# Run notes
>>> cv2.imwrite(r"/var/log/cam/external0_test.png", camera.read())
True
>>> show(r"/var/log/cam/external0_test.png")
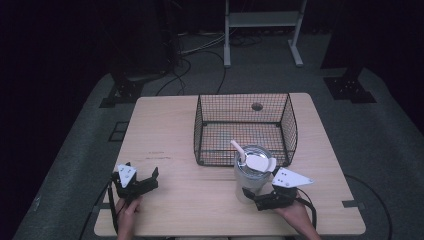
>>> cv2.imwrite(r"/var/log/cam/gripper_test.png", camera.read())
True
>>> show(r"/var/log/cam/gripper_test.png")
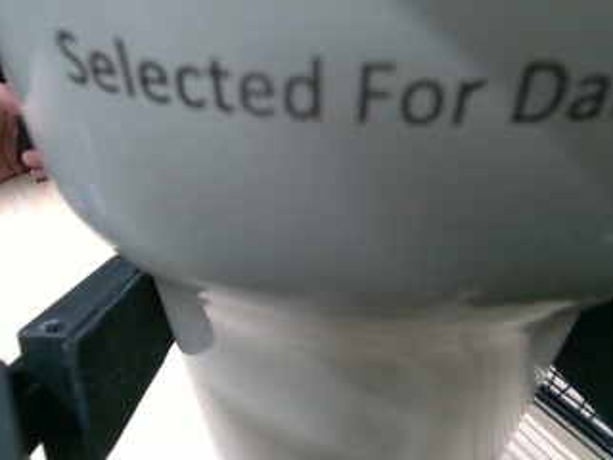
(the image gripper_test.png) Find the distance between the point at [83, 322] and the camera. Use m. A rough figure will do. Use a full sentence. The point at [83, 322] lies at roughly 0.06 m from the camera.
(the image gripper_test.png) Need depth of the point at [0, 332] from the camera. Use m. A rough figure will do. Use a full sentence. Seen from the camera, the point at [0, 332] lies at a depth of 0.22 m.
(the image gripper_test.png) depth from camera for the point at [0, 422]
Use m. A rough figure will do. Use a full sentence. Looking through the camera, the point at [0, 422] is about 0.05 m away.
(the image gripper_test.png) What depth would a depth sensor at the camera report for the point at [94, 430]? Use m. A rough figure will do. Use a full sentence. The camera sees the point at [94, 430] at a depth of 0.06 m.
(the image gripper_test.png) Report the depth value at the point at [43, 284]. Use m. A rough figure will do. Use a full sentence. From where the picture was taken, the point at [43, 284] is about 0.25 m away.
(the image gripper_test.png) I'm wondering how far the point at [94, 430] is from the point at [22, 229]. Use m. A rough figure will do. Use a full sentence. The point at [22, 229] and the point at [94, 430] sit about 0.30 m from each other.
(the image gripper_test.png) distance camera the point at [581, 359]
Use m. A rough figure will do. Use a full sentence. Seen from the camera, the point at [581, 359] lies at a depth of 0.08 m.
